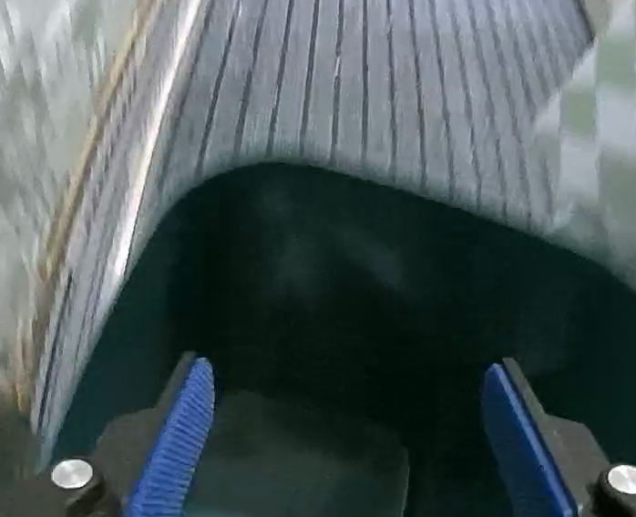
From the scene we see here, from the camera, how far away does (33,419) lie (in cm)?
29.4

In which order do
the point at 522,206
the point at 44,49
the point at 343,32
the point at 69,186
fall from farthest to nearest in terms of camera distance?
the point at 343,32 → the point at 522,206 → the point at 69,186 → the point at 44,49

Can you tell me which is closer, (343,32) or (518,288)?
(518,288)

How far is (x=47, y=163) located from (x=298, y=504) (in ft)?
0.981

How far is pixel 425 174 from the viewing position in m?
0.595

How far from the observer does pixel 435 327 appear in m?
0.288

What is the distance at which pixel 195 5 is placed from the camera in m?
0.560

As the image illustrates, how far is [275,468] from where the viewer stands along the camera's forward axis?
1.345 ft

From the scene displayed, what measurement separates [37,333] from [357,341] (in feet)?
0.613

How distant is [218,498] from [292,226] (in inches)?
10.09

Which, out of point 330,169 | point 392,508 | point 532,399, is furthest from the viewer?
point 392,508

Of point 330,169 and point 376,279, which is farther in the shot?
point 376,279

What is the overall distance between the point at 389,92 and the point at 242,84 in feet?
0.567

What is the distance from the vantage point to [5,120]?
0.215 metres

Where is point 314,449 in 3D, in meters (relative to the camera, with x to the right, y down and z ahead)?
(-0.003, 0.149, 0.421)

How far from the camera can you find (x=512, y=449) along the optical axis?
0.305 feet

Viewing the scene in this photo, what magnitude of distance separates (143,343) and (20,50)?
140mm

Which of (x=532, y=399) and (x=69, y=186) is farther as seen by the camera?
(x=69, y=186)

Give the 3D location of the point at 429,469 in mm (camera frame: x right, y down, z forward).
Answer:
(84, 164, 407)

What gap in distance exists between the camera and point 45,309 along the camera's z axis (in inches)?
12.10

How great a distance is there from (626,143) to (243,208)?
0.603 feet

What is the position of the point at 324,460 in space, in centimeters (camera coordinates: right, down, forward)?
(0.4, 15.8, 41.9)

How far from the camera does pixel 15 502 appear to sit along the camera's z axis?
65 mm
